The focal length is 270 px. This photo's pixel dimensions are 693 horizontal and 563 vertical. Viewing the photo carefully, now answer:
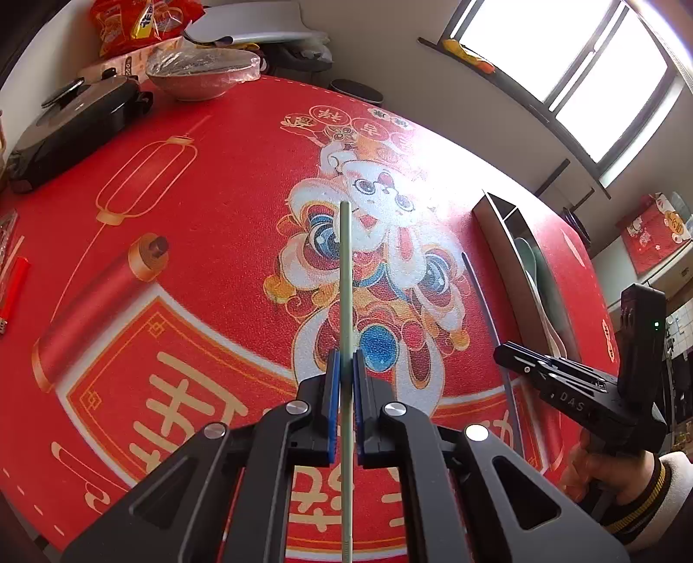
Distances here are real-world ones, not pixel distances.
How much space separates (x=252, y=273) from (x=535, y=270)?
35.7 centimetres

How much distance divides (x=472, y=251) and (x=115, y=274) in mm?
383

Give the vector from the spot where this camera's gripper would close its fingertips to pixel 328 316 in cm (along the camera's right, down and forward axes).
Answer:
(-1.2, -1.3, 7.4)

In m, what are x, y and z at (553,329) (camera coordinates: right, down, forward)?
(0.268, 0.054, 0.262)

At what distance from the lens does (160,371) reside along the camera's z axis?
142 millimetres

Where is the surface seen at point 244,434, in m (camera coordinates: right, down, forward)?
(-0.030, 0.044, 0.068)

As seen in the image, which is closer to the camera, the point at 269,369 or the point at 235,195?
the point at 269,369

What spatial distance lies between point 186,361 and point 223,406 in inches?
1.56

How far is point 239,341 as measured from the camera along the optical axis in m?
0.173

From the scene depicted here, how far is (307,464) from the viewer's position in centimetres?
6.4

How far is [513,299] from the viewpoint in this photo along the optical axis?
0.938 ft

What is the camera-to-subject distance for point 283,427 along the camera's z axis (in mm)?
66

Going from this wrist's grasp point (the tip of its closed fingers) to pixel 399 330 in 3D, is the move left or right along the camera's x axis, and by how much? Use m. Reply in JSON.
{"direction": "right", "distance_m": 0.047}

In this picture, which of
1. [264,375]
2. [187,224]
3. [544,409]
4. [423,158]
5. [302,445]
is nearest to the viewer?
[302,445]

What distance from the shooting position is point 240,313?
0.599 feet

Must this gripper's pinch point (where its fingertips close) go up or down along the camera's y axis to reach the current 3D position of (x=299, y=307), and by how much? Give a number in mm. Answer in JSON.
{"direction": "up", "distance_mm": 20}

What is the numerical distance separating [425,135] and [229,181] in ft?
1.359

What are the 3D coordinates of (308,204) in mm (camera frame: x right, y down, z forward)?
(-36, -83, 257)

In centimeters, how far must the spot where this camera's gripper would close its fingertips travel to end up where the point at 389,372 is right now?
8.2

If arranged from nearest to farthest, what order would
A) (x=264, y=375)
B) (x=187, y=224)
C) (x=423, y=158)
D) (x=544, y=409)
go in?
(x=264, y=375), (x=187, y=224), (x=544, y=409), (x=423, y=158)

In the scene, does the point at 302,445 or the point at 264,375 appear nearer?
the point at 302,445

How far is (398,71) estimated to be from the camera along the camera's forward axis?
2.840 feet

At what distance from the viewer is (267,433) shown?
63 millimetres

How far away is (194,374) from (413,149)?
1.475ft

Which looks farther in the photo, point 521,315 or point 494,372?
point 521,315

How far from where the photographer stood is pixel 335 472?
148 millimetres
